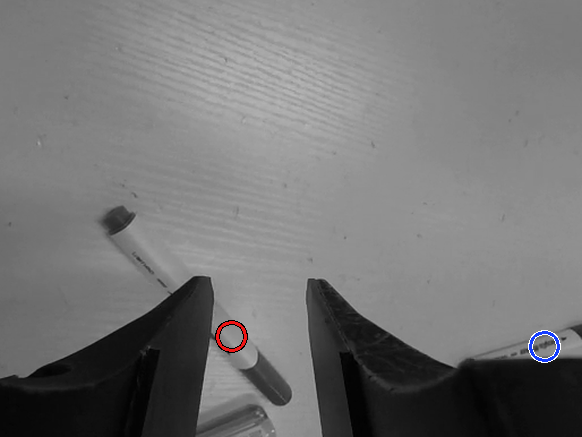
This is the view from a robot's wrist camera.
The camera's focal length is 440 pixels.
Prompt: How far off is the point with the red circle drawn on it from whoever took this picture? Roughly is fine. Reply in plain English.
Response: Somewhere near 204 mm.

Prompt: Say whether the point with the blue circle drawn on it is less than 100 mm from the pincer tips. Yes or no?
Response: No.

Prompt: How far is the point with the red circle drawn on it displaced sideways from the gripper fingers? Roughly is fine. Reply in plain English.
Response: 14 mm to the left or so.

